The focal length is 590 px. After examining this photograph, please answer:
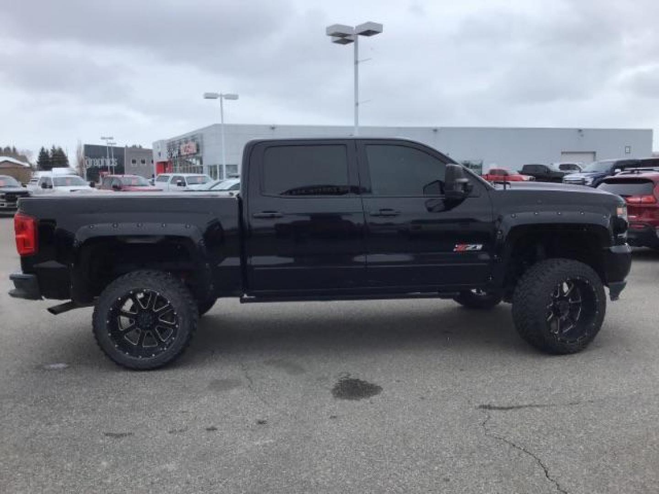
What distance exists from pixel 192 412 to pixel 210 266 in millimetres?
1357

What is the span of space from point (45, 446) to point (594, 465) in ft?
10.7

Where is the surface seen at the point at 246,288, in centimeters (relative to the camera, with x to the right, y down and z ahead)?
(-73, 37, 521)

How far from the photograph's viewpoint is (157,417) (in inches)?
161

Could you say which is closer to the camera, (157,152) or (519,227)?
(519,227)

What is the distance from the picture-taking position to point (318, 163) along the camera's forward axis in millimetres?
5340

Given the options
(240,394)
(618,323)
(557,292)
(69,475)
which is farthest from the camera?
(618,323)

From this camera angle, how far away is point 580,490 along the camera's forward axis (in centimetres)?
308

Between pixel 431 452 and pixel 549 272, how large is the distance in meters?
2.43

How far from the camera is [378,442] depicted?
3656 mm

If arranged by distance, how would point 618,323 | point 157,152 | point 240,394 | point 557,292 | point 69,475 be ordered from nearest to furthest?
point 69,475 → point 240,394 → point 557,292 → point 618,323 → point 157,152

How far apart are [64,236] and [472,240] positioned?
350 centimetres

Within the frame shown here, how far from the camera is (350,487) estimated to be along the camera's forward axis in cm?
314

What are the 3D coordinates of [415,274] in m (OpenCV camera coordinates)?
(0.77, 0.24, 5.27)

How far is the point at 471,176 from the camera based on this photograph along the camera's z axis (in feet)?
17.5

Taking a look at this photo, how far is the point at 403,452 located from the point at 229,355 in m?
2.42

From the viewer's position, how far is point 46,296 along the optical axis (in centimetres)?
507

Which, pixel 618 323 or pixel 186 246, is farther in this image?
pixel 618 323

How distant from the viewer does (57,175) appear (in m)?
27.3

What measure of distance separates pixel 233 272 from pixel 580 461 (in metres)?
3.03

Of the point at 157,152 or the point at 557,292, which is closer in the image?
the point at 557,292

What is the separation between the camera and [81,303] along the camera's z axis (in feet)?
17.0

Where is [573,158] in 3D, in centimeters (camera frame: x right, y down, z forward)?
(2226, -807, 5381)
